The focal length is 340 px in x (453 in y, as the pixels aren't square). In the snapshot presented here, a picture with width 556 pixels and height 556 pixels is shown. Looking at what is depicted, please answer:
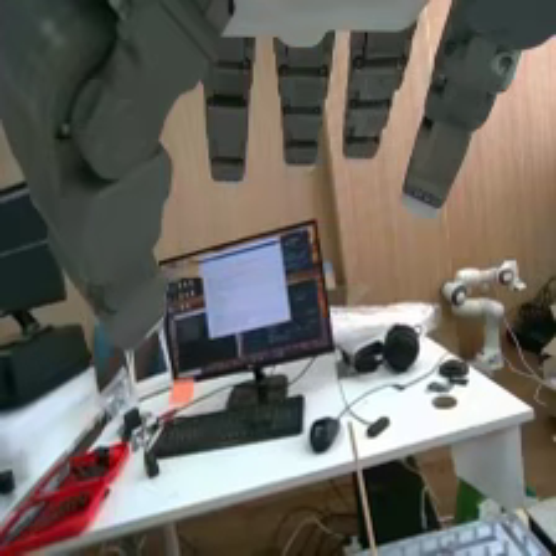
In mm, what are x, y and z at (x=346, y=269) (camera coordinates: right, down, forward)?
(505, -44, 2661)

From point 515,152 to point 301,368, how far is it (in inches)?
100.72

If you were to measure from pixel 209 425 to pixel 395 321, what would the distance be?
0.660 meters

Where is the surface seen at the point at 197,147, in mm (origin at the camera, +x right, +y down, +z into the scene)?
(-697, -805, 2809)

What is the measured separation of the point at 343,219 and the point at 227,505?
6.935 ft

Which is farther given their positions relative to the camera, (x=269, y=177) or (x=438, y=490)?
(x=269, y=177)

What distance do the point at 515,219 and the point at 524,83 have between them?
0.823 metres

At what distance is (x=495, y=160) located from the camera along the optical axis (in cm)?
272.2

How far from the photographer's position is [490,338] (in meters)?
2.543

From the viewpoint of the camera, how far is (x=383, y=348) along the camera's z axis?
1.086 metres

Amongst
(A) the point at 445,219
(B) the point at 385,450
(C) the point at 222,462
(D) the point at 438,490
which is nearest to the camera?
(B) the point at 385,450

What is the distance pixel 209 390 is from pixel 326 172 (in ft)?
6.493

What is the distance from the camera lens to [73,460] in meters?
0.969

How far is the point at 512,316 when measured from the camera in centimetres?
280.9

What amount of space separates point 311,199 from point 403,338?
1911 millimetres

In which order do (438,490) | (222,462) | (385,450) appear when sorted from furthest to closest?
(438,490), (222,462), (385,450)

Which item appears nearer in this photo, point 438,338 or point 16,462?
point 16,462

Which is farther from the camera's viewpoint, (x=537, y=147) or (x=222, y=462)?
(x=537, y=147)

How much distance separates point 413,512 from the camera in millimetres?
976

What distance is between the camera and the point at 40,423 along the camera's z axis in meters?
1.077

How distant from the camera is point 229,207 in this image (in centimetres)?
284.0

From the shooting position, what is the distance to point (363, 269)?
8.748 feet

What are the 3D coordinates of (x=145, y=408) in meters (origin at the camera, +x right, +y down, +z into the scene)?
(-0.511, 0.371, 1.269)
